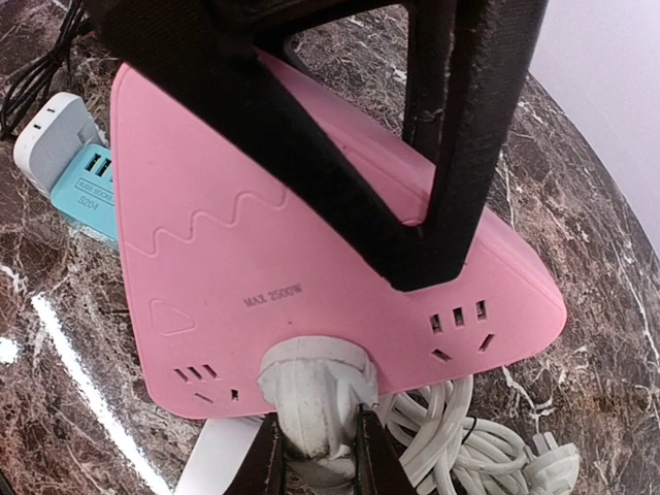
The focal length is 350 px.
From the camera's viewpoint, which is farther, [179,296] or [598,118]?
[598,118]

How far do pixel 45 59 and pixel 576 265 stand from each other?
1.736 feet

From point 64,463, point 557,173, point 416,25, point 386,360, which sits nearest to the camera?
point 416,25

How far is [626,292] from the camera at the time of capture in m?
0.32

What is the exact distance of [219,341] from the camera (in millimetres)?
95

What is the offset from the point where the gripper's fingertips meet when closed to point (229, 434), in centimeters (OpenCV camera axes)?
(-4.2, 3.3, 4.8)

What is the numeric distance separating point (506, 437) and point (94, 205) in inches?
11.30

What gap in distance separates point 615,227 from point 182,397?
497 millimetres

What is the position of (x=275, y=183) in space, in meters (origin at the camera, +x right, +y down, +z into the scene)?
(-0.009, -0.013, 0.068)

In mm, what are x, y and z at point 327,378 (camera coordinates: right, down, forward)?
(2, 33, 85)

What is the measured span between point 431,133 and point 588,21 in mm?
490

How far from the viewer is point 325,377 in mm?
85

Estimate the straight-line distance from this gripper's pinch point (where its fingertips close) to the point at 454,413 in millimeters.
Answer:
74

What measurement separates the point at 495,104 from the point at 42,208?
0.868 feet

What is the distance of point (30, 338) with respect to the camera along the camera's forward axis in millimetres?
165

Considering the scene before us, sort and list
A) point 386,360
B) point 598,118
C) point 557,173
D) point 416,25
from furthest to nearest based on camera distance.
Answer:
point 598,118, point 557,173, point 386,360, point 416,25

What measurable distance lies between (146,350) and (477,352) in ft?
0.33

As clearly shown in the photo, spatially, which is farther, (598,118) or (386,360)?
(598,118)

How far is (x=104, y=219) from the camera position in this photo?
0.17 m

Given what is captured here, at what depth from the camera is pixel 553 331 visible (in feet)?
0.29

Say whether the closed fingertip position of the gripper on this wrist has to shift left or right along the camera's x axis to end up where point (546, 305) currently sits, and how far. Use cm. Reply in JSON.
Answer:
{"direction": "right", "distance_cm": 6.2}

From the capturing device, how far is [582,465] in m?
0.23

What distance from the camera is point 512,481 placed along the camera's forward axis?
0.15 metres

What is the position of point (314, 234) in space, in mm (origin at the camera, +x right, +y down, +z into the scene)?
(-1, -3, 75)

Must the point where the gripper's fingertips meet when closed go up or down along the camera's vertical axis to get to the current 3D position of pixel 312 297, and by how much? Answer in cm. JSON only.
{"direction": "up", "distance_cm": 4.0}

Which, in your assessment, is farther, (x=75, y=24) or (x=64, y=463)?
(x=75, y=24)

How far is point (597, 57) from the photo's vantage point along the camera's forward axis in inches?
13.16
